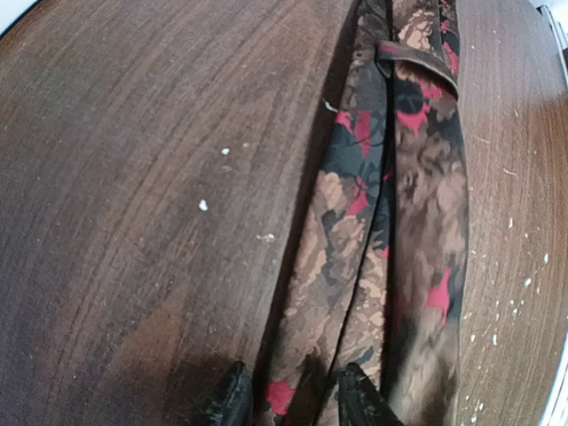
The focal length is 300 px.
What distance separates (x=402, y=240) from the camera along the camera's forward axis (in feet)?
0.35

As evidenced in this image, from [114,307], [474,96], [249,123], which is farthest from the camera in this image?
[474,96]

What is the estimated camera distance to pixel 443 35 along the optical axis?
0.13 m

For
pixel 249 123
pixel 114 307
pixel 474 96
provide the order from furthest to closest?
pixel 474 96 → pixel 249 123 → pixel 114 307

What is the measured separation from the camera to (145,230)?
9.4 centimetres

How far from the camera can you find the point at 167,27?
10.6 cm

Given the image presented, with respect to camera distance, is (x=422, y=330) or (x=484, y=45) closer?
(x=422, y=330)

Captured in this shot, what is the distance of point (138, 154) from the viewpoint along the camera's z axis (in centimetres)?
9.7

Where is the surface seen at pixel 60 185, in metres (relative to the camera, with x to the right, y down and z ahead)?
(-0.085, -0.014, 0.087)

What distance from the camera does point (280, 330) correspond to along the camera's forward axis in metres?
0.10

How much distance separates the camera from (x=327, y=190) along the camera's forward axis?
0.11 m

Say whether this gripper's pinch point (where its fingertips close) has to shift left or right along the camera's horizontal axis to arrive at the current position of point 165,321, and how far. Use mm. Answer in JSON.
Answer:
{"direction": "left", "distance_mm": 44}

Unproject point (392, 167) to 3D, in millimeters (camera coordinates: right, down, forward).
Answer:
(41, -22, 115)

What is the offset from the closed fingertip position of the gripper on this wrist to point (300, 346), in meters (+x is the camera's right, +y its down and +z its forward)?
(0.002, -0.009, 0.006)

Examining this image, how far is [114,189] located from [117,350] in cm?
5.6

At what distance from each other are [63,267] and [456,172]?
153mm

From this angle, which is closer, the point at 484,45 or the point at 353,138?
the point at 353,138

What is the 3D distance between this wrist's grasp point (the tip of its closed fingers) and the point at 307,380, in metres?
0.008

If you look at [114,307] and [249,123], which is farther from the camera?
[249,123]

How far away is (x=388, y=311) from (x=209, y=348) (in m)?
0.07

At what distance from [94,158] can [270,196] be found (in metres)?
0.07

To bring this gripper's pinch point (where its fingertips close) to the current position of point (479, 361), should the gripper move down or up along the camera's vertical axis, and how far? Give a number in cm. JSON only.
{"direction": "down", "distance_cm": 2.2}

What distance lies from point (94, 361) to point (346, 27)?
0.19 metres

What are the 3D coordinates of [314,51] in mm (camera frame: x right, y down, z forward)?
(11, -79, 123)

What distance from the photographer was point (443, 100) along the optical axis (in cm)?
11.4

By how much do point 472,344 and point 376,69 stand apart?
0.14m

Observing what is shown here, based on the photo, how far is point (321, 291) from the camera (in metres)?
0.10
